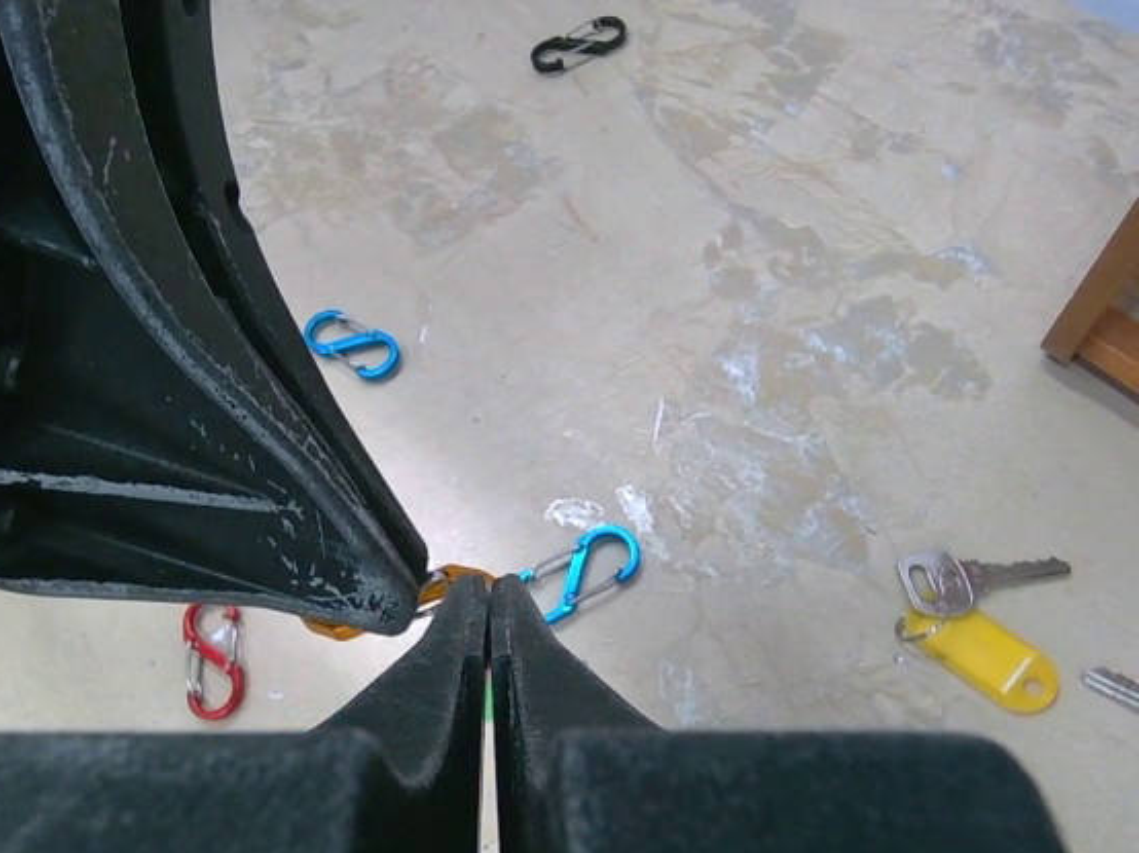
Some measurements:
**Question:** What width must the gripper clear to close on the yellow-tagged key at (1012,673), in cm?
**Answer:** Somewhere near 2.1 cm.

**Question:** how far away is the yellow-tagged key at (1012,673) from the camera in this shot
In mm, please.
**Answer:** The yellow-tagged key at (1012,673) sits about 255 mm away.

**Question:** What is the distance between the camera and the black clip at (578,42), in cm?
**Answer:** 41.4 cm from the camera.

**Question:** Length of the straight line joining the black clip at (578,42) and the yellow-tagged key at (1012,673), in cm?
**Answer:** Straight line: 35.5 cm.

